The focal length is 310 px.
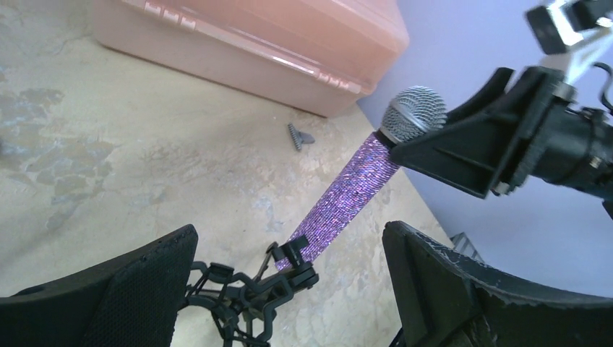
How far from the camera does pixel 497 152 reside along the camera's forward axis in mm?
234

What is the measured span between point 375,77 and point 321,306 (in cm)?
36.4

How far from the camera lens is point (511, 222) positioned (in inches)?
24.13

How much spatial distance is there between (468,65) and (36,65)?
649 mm

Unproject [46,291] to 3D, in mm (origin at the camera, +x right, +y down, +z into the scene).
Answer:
(-62, 27, 72)

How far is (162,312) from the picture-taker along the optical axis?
109 millimetres

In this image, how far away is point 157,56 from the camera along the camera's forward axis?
43.7 cm

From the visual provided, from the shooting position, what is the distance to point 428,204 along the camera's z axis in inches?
28.30

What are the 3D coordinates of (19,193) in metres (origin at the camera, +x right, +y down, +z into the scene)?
(-0.290, 0.017, 0.306)

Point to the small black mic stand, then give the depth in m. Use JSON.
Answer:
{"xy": [242, 296], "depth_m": 0.210}

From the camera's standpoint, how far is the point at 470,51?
0.552m

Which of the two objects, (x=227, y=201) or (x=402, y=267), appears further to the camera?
(x=227, y=201)

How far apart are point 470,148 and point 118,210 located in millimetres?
362

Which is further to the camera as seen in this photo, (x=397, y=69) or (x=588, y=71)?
(x=397, y=69)

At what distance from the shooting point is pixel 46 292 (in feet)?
0.232

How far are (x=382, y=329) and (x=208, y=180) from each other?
0.342m

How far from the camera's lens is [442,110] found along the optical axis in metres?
0.255

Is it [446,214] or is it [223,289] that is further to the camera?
[446,214]
